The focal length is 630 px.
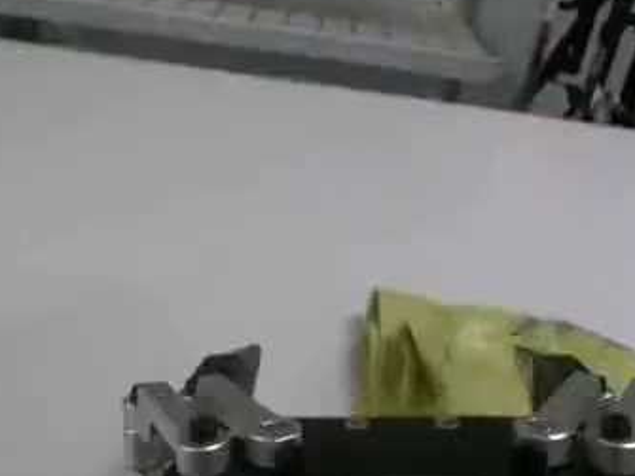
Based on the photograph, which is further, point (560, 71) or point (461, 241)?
point (560, 71)

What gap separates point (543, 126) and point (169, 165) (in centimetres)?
35.7

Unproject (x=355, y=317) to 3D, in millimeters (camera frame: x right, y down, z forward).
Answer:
(18, 37, 298)

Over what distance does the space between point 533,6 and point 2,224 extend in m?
0.813

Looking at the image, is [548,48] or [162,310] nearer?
[162,310]

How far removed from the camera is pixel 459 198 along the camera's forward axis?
0.423 metres

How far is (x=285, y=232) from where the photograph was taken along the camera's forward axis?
356 mm

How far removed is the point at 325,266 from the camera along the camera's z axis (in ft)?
1.085

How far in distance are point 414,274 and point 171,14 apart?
2.582 feet

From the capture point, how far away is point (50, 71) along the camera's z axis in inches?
20.58

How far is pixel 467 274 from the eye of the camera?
342 mm

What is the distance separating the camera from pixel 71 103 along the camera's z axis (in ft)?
1.549

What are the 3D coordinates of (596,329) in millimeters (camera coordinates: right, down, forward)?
(142, 46, 313)

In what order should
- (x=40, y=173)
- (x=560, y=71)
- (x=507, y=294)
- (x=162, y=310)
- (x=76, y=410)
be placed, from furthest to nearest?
(x=560, y=71) → (x=40, y=173) → (x=507, y=294) → (x=162, y=310) → (x=76, y=410)

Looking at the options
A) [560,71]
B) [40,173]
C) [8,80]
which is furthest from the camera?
[560,71]

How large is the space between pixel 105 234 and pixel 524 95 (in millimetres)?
758

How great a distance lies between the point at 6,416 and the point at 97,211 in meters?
0.146

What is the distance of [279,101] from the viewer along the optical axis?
1.758 feet

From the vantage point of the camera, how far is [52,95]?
481 millimetres

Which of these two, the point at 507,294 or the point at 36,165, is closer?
the point at 507,294

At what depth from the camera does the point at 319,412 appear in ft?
0.802

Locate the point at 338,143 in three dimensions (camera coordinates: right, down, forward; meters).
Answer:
(0.017, -0.073, 0.476)

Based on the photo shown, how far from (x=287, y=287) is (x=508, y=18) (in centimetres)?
85.0
